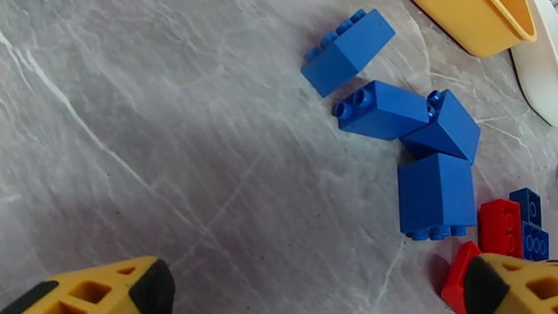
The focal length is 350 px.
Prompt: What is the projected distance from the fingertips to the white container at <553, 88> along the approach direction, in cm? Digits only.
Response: 24.2

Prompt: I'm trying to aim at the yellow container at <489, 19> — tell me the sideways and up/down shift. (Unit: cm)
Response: 14.0 to the right, 3.3 up

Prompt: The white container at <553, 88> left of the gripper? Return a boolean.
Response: false

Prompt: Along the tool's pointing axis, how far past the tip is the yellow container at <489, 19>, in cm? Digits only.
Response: 20.3

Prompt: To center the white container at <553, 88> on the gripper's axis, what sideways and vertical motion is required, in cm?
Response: 26.6 to the right, 4.5 down

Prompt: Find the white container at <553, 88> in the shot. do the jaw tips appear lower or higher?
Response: lower

